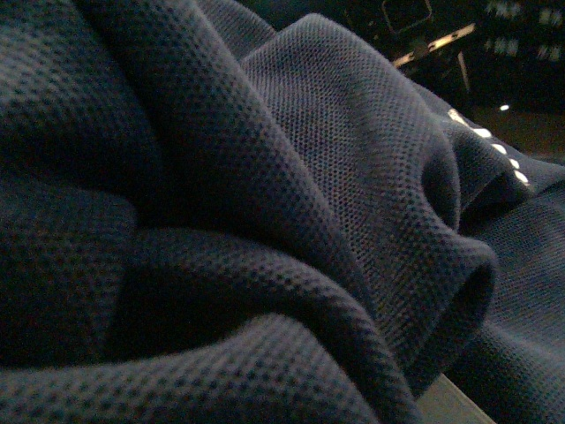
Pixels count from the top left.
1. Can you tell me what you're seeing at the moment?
I see a close-up of crumpled dark blue textured fabric filling most of the view, with a dark background and a few small bright spots at the upper right.
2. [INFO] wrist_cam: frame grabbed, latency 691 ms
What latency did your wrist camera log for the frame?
691 ms
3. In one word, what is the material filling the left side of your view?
Fabric
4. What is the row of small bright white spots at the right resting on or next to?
The bright spots are along the upper edge of the dark fabric.
5. How far is the knit clothes at (335, 177) from me, looking through this camera in cm? Just the number.
6.9
6. Give me the depth of the point at (350, 205). (Unit: cm) Just the number.
6.7
7. The point at (349, 160) vs the point at (216, 392), which is nearer the lens?
point at (216, 392)
